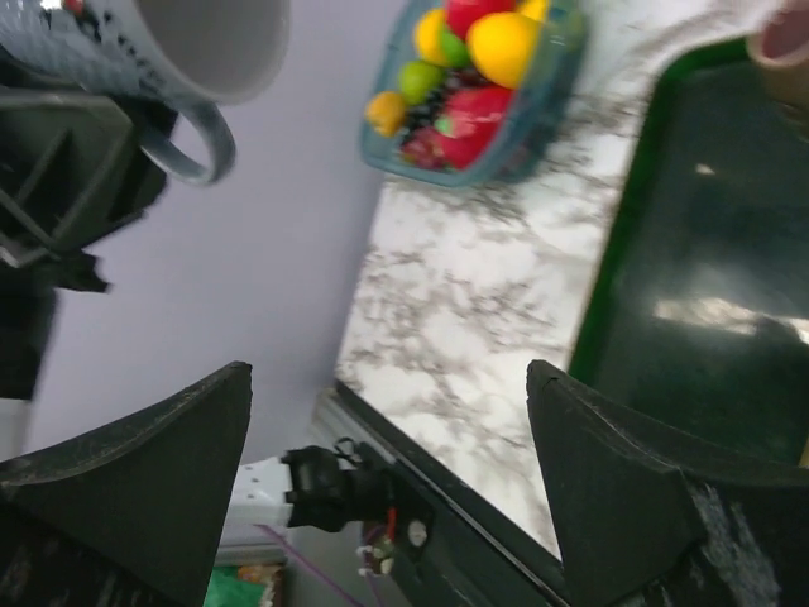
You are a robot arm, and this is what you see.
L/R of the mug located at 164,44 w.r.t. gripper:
Left.
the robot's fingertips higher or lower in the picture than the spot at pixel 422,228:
Lower.
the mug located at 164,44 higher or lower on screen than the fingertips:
Higher.
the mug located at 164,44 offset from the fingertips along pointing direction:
7.0 centimeters.
